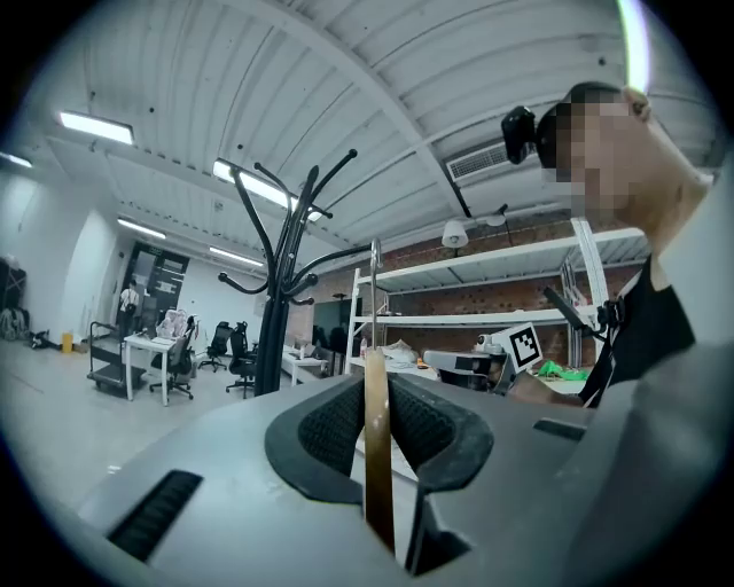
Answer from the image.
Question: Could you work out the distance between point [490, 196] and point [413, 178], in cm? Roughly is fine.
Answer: 80 centimetres.

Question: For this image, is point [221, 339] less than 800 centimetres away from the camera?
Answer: Yep.

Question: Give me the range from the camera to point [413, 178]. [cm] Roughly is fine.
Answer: 163 centimetres.

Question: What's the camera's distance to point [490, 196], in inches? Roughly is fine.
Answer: 52 inches.

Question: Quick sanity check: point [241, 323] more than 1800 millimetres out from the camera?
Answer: Yep.

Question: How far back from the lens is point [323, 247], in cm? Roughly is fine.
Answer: 339 centimetres.

